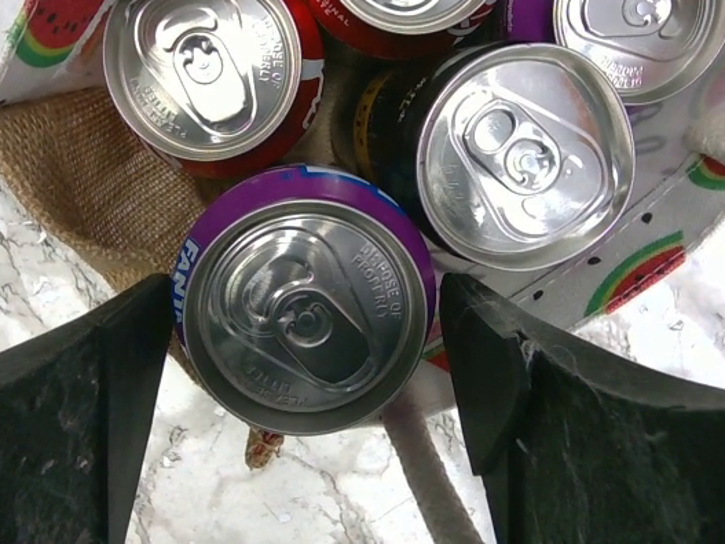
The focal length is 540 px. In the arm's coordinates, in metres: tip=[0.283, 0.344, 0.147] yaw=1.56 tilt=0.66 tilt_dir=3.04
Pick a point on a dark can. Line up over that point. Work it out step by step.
Dark can: at (501, 145)
Going straight down, the gripper lands at: (306, 282)
Error right in the image ≈ 0.046 m
Error up in the image ≈ 0.038 m
Image right, in the arm's axes = (cos(yaw), sin(yaw)) = (cos(1.56), sin(1.56)) = (0.011, 1.000)
Image up, in the arm's axes = (-sin(yaw), cos(yaw)) = (-1.000, 0.011)
Move = error right · image right + error up · image up = 0.046 · (0.011, 1.000) + 0.038 · (-1.000, 0.011) = (-0.037, 0.046) m
Goal = tip + move = (0.283, 0.344) + (-0.037, 0.046) = (0.246, 0.390) m
Length of the move = √((-0.037)² + 0.046²) = 0.059 m
Lined up already (within 0.02 m)? 0.059 ≥ 0.02, so no
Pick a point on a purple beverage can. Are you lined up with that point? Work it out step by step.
Purple beverage can: at (306, 276)
Going straight down, the gripper lands at: (306, 282)
Error right in the image ≈ -0.001 m
Error up in the image ≈ 0.013 m
Image right, in the arm's axes = (cos(yaw), sin(yaw)) = (cos(1.56), sin(1.56)) = (0.011, 1.000)
Image up, in the arm's axes = (-sin(yaw), cos(yaw)) = (-1.000, 0.011)
Move = error right · image right + error up · image up = -0.001 · (0.011, 1.000) + 0.013 · (-1.000, 0.011) = (-0.013, -0.001) m
Goal = tip + move = (0.283, 0.344) + (-0.013, -0.001) = (0.270, 0.343) m
Length of the move = √((-0.013)² + (-0.001)²) = 0.013 m
Lined up (within 0.02 m)? 0.013 < 0.02, so yes
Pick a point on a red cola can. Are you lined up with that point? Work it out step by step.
Red cola can: at (213, 55)
Going straight down, the gripper lands at: (306, 282)
Error right in the image ≈ -0.024 m
Error up in the image ≈ 0.061 m
Image right, in the arm's axes = (cos(yaw), sin(yaw)) = (cos(1.56), sin(1.56)) = (0.011, 1.000)
Image up, in the arm's axes = (-sin(yaw), cos(yaw)) = (-1.000, 0.011)
Move = error right · image right + error up · image up = -0.024 · (0.011, 1.000) + 0.061 · (-1.000, 0.011) = (-0.061, -0.023) m
Goal = tip + move = (0.283, 0.344) + (-0.061, -0.023) = (0.222, 0.321) m
Length of the move = √((-0.061)² + (-0.023)²) = 0.065 m
Lined up (within 0.02 m)? 0.065 ≥ 0.02, so no
